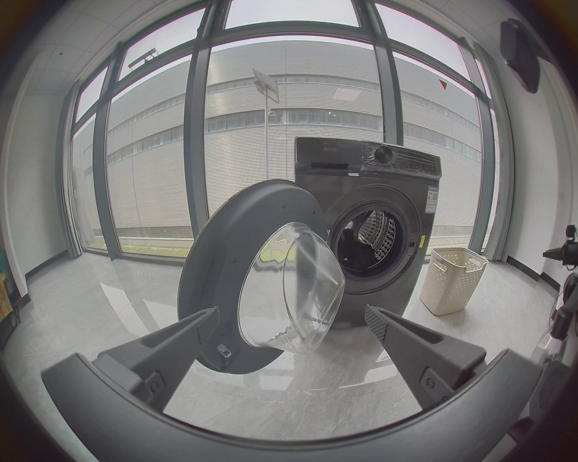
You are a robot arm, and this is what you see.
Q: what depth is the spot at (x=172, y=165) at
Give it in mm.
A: 1056 millimeters
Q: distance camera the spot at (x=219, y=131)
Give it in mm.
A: 994 millimeters
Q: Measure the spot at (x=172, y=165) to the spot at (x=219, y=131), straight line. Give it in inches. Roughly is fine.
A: 19 inches
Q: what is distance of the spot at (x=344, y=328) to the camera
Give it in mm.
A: 670 millimeters
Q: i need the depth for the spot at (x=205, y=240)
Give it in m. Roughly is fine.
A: 0.18 meters
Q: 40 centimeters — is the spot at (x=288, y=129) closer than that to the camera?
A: no
